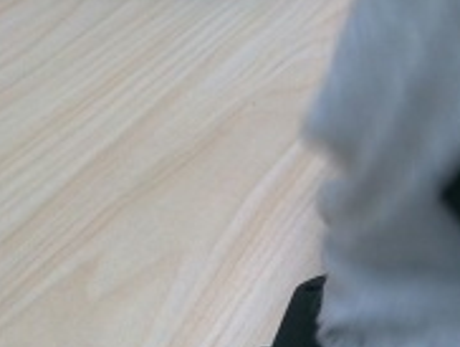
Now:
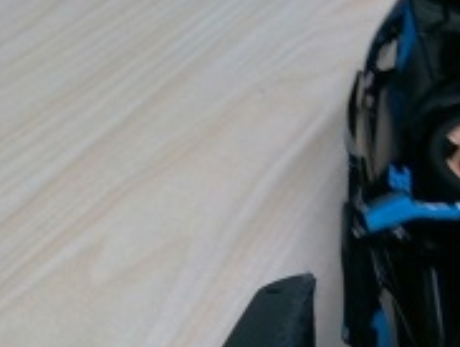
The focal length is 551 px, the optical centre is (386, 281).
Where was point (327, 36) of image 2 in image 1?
[318, 46]
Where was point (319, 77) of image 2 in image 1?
[310, 87]
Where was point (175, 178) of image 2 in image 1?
[168, 193]
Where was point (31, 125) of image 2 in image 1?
[32, 144]
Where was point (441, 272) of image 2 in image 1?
moved
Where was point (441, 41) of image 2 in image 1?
moved
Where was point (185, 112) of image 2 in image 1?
[179, 127]
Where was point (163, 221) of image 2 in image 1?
[156, 235]
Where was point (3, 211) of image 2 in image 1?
[5, 229]
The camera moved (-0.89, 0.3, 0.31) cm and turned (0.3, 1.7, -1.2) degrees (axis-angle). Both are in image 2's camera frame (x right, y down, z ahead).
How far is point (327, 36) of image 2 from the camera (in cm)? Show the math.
In image 1: (318, 46)
Lens distortion: small
Without the rotation = (318, 46) rotated by (-0.3, -1.7, 1.2) degrees = (306, 47)
Disparity in x = 306 - 327 = -21 px
Pixels from centre = 306 - 386 = -80 px
Depth = (focal length * move right - pixels from centre * move ahead) / disparity = (551 * (-0.89) - (-80) * 0.31) / (-21) = (-490.39 - (-24.8)) / (-21) = -465.59 / (-21) = 22.2 cm
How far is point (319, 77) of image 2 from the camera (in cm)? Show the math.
In image 1: (310, 87)
Lens distortion: small
Without the rotation = (310, 87) rotated by (-0.3, -1.7, 1.2) degrees = (297, 88)
Disparity in x = 297 - 319 = -22 px
Pixels from centre = 297 - 386 = -89 px
Depth = (focal length * move right - pixels from centre * move ahead) / disparity = (551 * (-0.89) - (-89) * 0.31) / (-22) = (-490.39 - (-27.59)) / (-22) = -462.8 / (-22) = 21.0 cm
